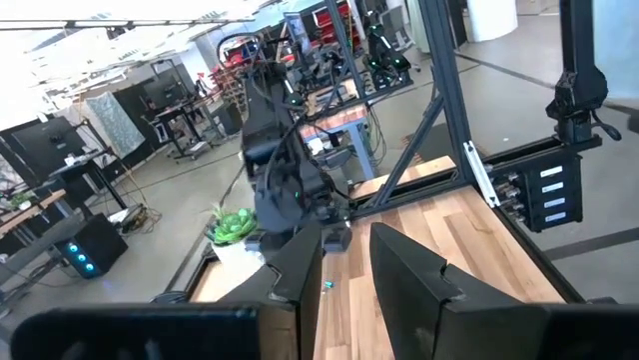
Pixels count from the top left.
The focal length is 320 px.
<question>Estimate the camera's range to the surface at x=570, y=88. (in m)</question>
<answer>0.667</answer>
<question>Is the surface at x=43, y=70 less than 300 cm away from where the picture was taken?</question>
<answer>nope</answer>
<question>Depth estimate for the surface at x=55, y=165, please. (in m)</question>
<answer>3.470</answer>
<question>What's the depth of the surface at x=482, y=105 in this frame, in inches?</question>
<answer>135.3</answer>
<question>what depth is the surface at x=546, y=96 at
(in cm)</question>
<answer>305.9</answer>
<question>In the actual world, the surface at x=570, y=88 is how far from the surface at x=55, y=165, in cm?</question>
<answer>441.2</answer>
